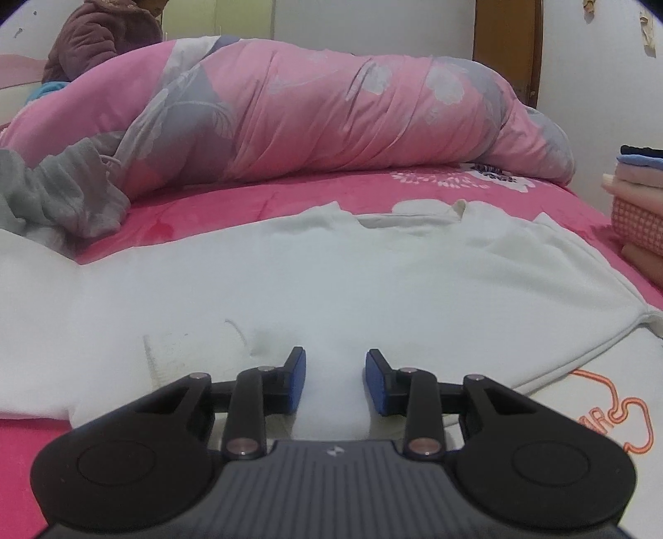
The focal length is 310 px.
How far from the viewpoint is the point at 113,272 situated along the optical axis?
0.222 meters

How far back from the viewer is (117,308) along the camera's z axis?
0.187 meters

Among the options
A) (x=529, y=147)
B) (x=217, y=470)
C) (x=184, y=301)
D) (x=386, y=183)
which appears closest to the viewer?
(x=217, y=470)

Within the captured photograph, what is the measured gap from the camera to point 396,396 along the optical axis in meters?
0.101

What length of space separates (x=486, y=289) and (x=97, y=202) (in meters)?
0.423

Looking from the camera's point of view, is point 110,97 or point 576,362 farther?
point 110,97

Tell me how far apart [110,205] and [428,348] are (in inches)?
15.33

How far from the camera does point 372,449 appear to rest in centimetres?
6.0

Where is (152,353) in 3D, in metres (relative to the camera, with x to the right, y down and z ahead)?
(-0.104, 0.040, 0.153)

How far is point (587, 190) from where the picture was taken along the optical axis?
118.9 centimetres

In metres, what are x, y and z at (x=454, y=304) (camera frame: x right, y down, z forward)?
(0.085, 0.015, 0.207)

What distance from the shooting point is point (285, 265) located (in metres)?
0.239

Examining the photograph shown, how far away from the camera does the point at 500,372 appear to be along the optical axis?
153 mm

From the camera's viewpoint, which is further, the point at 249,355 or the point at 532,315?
the point at 532,315

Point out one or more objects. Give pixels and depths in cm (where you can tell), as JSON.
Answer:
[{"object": "dark jacket", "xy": [103, 32]}, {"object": "grey garment", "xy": [54, 194]}, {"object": "white sweatshirt", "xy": [331, 282], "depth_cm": 22.4}]

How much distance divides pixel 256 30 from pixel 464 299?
207.2 cm

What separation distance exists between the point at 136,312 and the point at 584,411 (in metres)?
0.302

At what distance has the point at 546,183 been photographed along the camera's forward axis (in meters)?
0.690
